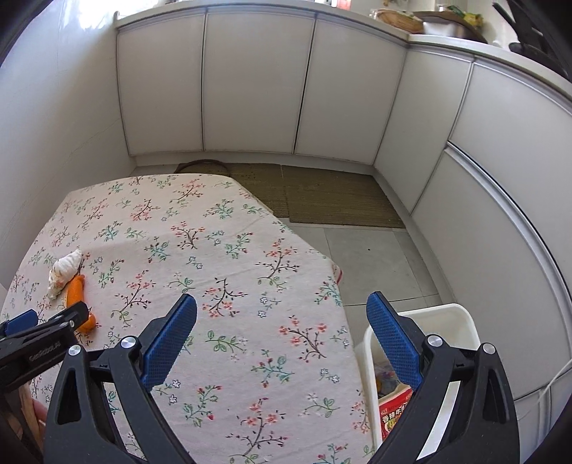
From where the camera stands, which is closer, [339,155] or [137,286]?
[137,286]

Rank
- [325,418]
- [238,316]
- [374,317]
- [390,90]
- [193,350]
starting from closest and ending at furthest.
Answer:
[374,317] < [325,418] < [193,350] < [238,316] < [390,90]

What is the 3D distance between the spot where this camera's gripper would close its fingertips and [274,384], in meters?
0.125

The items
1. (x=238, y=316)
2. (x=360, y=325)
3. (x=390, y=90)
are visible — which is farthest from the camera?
(x=390, y=90)

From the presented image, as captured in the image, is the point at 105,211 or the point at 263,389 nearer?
the point at 263,389

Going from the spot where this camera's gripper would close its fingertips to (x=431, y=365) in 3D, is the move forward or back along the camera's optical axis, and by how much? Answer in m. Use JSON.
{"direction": "back", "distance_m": 0.078}

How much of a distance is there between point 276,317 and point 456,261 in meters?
0.565

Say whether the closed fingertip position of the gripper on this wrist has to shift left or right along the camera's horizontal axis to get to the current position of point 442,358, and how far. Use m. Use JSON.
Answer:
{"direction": "right", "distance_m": 0.054}

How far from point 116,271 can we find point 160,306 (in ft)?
0.316

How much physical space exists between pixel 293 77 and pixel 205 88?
340 millimetres

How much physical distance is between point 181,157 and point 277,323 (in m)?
0.937

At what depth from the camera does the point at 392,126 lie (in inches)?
30.88

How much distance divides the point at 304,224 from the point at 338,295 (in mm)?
482

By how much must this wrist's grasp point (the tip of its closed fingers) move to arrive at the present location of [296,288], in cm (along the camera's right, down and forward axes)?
(1.6, 2.8, 14.1)

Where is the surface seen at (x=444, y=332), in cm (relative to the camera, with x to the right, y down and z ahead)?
(28.4, 16.9, 28.1)

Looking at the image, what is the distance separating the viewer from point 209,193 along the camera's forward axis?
0.376 meters

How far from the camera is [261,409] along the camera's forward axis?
0.165 m

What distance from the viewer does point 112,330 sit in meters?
0.188

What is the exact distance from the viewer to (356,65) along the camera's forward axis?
631mm

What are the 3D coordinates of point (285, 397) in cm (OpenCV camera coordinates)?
(0.3, 15.9, 17.6)

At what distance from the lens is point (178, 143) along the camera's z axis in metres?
0.830

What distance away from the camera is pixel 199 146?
85.7cm

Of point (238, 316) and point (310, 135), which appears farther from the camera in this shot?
point (310, 135)

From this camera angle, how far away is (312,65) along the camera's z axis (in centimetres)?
63.9

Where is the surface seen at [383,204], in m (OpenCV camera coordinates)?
(0.448, -0.143, 0.899)

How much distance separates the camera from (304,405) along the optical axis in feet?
0.561

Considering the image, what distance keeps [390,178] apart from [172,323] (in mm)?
964
